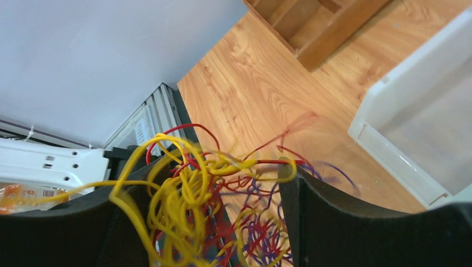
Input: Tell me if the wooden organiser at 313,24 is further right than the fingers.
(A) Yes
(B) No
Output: A
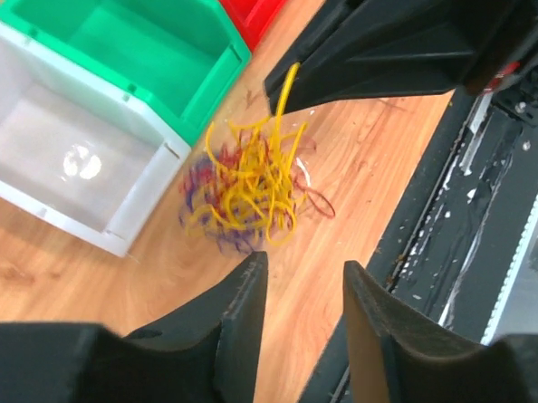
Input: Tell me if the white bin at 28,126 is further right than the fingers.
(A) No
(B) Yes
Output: A
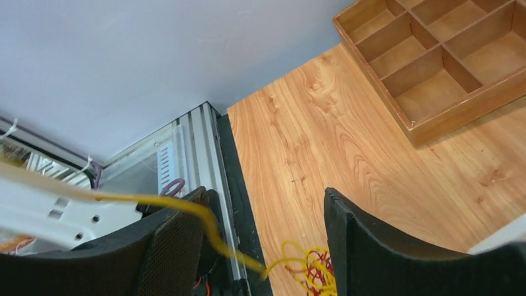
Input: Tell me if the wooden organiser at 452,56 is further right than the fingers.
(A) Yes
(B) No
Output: A
